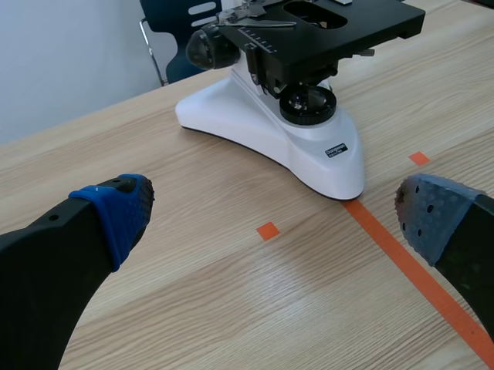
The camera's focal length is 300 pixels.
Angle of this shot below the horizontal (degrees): 48
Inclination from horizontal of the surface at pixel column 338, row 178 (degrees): 64
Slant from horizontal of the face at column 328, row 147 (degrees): 15
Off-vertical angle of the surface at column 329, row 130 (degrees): 40
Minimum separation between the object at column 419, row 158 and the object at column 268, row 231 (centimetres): 19.7
